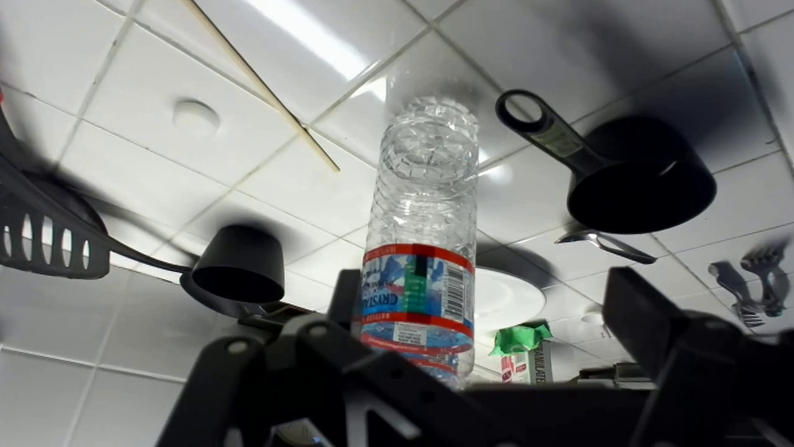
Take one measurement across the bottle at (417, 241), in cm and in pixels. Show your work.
Actual size ≈ 5.9 cm
Edge pixels: (366, 241), (475, 243)
Size in the image = √((475 - 366)² + (243 - 241)²) = 109 px
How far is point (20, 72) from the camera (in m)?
0.28
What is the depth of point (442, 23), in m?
0.23
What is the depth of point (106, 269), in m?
0.44
